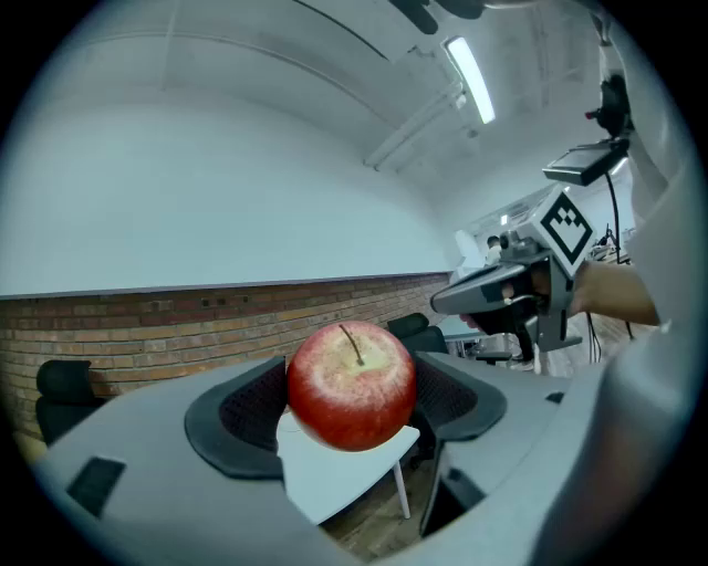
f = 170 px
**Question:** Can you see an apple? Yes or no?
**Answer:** yes

